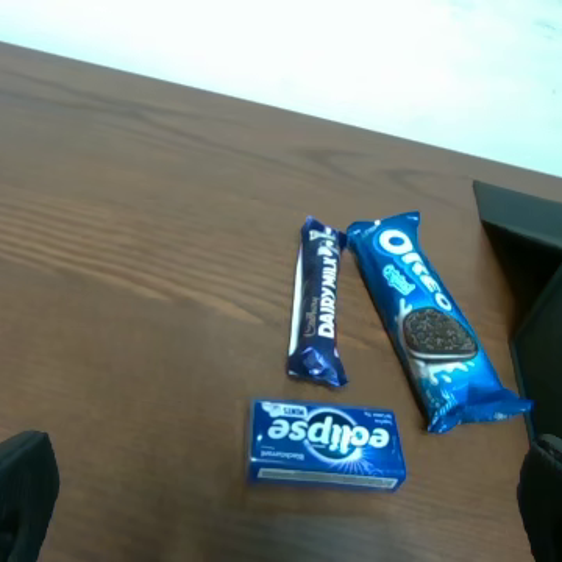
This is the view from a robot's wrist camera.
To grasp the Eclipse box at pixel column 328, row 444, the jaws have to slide right.
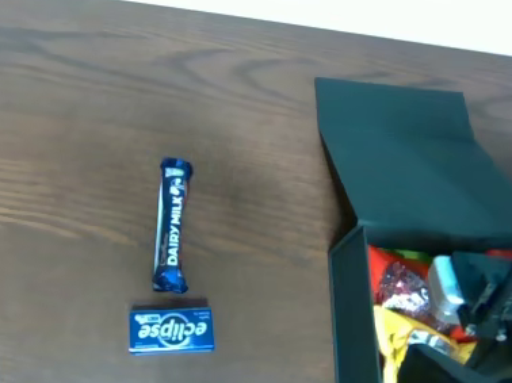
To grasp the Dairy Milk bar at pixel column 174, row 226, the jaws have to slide left.
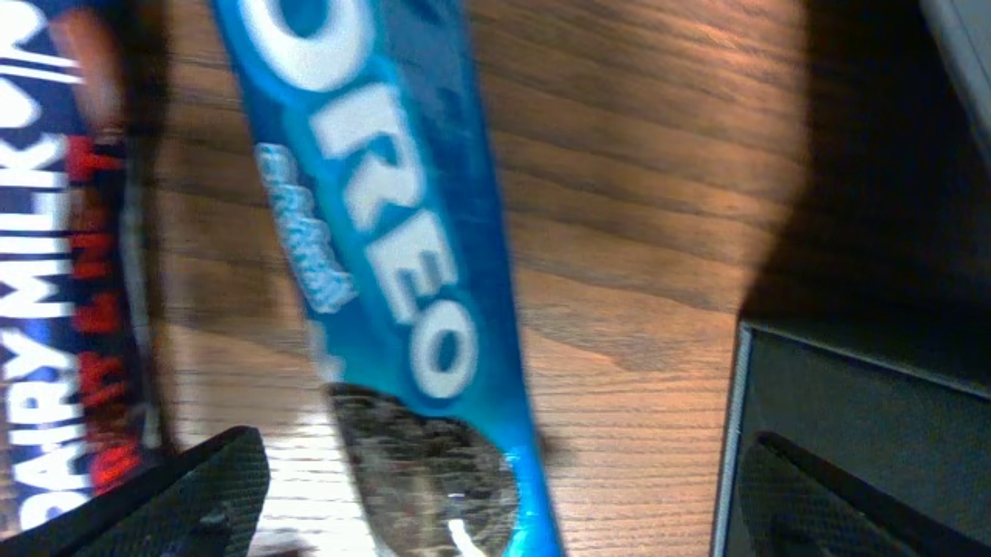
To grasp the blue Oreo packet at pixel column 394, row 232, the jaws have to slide left.
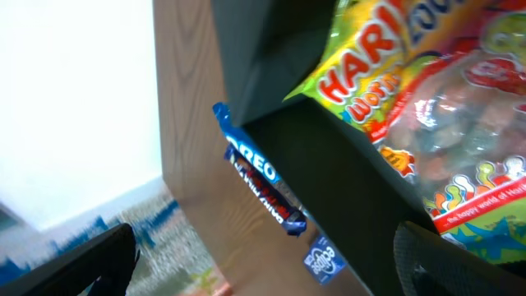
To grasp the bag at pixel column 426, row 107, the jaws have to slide right.
